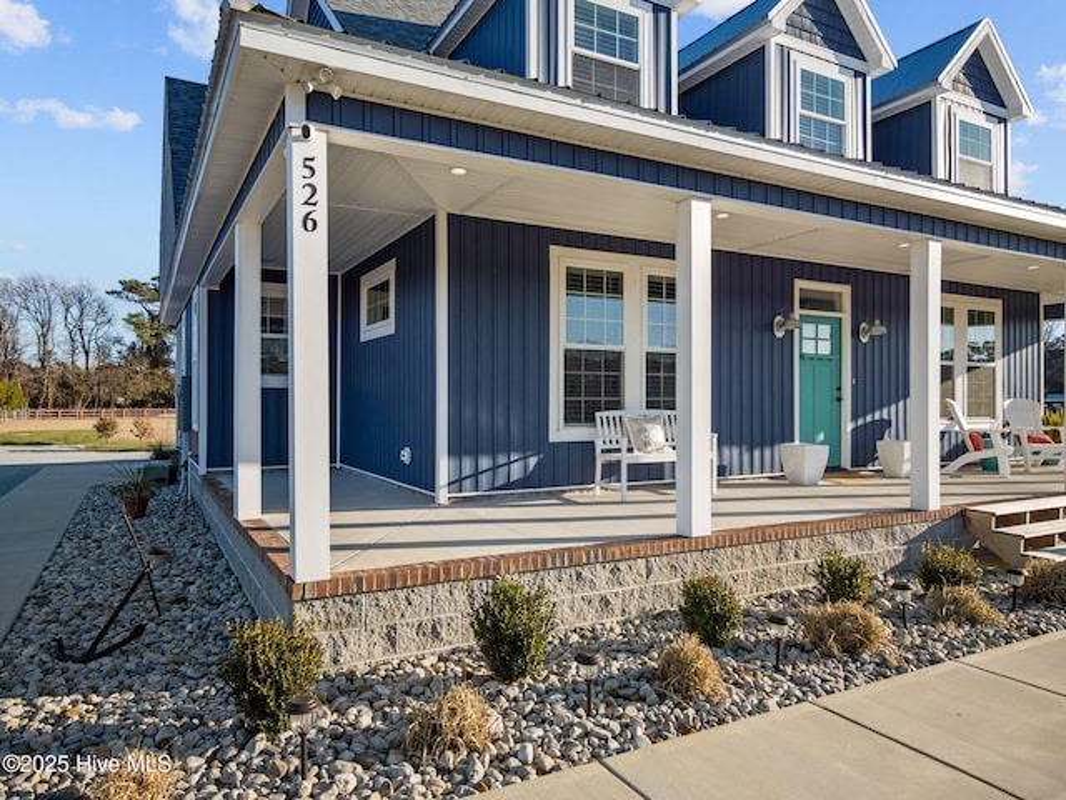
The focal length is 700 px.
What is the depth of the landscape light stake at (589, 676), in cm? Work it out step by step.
Edges: (580, 647), (593, 715)
True span: about 29.1 cm
Apparent span = sqrt((593 - 580)^2 + (715 - 647)^2) = 69 px
Distance from the camera = focal length * true span / apparent span = 700 * 29.1 / 69 = 295.2 cm
